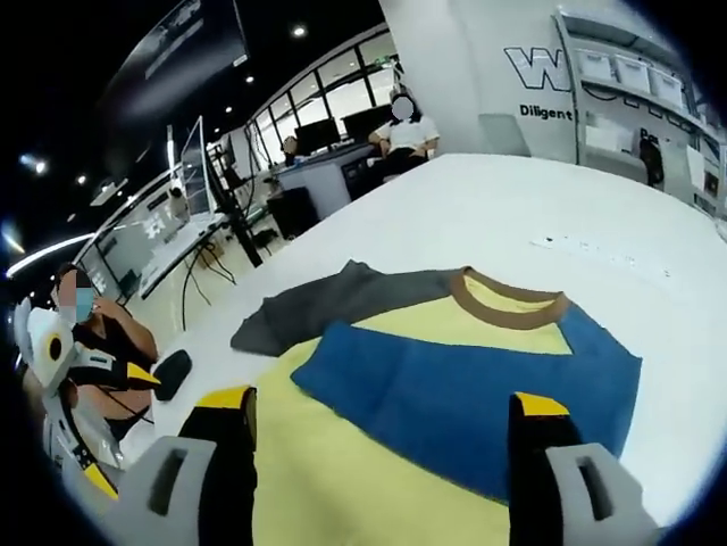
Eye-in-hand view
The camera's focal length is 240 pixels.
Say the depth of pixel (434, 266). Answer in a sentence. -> Its depth is about 30.8 cm.
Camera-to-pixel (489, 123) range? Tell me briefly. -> About 130.2 cm.
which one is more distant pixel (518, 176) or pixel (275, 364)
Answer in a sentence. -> Pixel (518, 176) is more distant.
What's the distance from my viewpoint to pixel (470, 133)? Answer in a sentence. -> It's about 177.7 cm away.
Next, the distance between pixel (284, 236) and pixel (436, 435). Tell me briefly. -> Around 261.8 cm, point to point.
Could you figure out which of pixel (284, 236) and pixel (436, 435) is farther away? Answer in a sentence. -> Pixel (284, 236) is further.
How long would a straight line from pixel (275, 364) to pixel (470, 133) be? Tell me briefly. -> 235.8 cm
